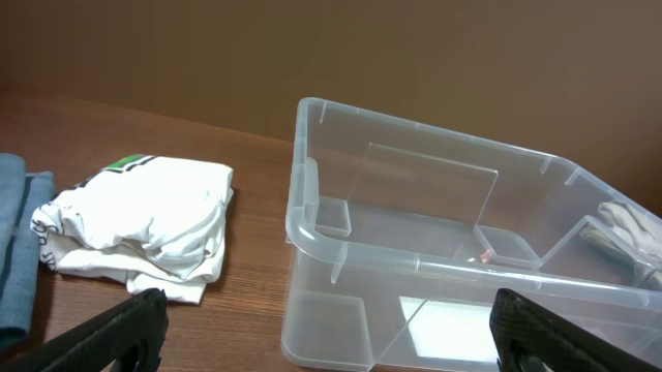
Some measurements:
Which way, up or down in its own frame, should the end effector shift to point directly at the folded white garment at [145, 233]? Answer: Down.
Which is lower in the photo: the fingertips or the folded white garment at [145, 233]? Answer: The fingertips.
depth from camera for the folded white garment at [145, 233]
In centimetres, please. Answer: 27 centimetres.
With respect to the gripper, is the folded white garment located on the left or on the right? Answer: Left.
